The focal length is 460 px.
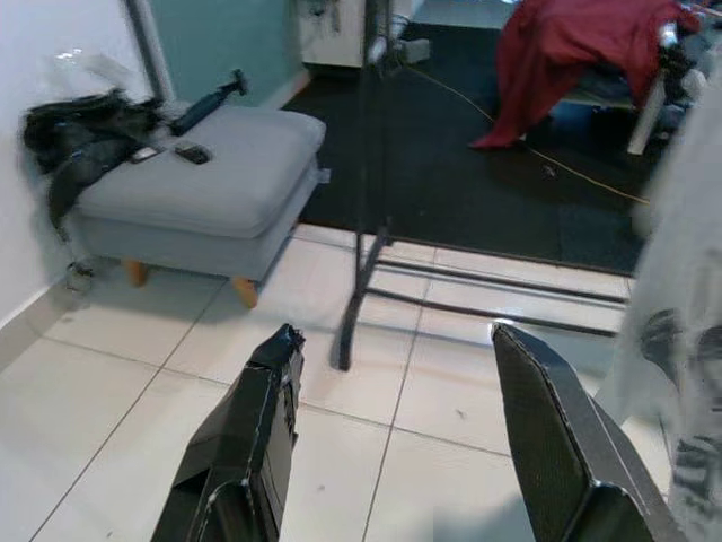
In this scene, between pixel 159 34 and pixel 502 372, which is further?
pixel 159 34

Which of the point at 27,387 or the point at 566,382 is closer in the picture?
the point at 566,382

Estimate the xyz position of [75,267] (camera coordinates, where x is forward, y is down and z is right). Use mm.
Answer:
(1001, -8, -639)

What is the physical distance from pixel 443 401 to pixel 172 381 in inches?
21.95

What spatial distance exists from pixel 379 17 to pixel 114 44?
650mm

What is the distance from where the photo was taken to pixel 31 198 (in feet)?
3.05

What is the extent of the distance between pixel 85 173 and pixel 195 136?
10.07 inches

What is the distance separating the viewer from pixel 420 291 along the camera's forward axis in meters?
1.13

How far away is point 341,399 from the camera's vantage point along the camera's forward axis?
915mm

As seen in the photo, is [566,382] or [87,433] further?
[87,433]

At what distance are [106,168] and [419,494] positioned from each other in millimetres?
869

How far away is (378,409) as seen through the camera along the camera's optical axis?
901 mm

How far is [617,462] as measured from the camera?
68 millimetres

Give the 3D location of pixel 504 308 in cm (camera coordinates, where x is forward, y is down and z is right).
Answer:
(109.3, 9.2, 34.2)

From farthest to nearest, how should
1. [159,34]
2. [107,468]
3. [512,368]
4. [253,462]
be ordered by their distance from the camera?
1. [159,34]
2. [107,468]
3. [512,368]
4. [253,462]

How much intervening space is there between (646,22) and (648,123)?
0.32 metres

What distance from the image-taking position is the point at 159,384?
0.92 metres

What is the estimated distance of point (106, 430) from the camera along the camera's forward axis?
0.85 metres

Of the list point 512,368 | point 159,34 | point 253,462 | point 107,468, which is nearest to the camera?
point 253,462

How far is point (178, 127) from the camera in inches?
40.75

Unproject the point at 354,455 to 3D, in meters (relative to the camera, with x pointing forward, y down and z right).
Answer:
(0.836, 0.342, -0.015)

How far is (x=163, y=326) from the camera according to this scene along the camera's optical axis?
103.3 centimetres

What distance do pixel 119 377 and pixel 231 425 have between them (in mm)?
1000
